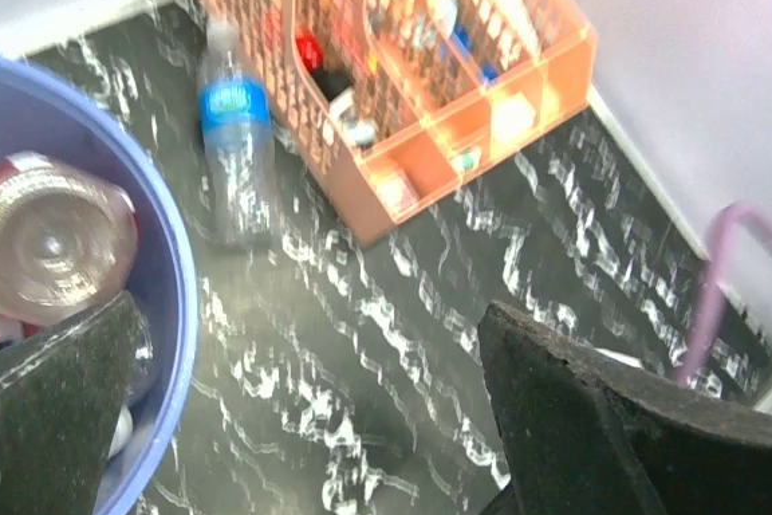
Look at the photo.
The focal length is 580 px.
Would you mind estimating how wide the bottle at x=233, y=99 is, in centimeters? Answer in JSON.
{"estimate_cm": 6.2}
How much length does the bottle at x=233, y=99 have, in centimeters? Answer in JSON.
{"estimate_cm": 22.2}
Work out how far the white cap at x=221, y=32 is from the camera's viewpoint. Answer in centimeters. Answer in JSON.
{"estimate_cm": 56.1}
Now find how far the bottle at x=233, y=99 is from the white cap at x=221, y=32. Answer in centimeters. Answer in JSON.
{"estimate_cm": 8.6}
